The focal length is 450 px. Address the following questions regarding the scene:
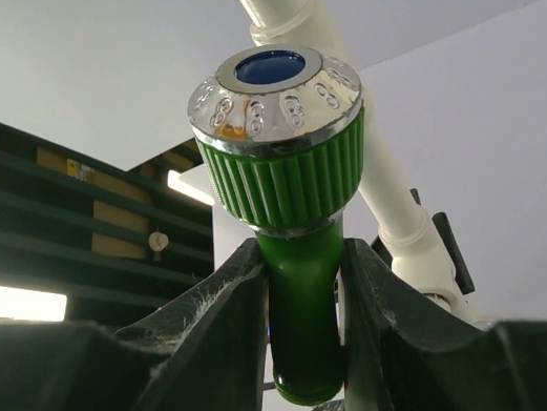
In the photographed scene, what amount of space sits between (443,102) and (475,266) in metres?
0.286

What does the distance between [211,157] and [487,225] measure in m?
0.657

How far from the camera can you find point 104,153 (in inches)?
45.49

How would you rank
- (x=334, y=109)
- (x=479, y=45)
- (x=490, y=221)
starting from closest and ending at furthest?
1. (x=334, y=109)
2. (x=490, y=221)
3. (x=479, y=45)

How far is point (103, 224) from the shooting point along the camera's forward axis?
2.335m

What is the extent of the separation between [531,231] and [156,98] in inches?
28.66

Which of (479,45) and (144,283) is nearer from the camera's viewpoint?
(479,45)

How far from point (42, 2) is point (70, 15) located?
40 mm

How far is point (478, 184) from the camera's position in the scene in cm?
68.4

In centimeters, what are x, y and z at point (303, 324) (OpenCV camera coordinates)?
(0.8, 3.2, 12.2)

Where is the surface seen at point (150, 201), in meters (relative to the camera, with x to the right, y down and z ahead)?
(-0.679, -0.026, 2.608)

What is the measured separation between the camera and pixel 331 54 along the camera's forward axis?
0.184 m

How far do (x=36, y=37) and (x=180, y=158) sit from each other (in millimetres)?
2122

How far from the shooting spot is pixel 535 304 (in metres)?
0.598

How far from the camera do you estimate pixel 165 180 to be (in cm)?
270.9

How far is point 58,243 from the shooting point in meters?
2.176

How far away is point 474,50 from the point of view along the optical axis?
747 mm

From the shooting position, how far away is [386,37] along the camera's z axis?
0.788 metres

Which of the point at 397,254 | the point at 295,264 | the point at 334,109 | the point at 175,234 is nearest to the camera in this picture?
the point at 334,109

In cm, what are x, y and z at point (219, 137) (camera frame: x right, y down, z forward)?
(-1.1, -1.4, 9.3)

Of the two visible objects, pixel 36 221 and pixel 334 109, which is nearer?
pixel 334 109

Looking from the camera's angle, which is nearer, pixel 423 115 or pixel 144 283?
pixel 423 115

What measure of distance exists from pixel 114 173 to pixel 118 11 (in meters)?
1.855
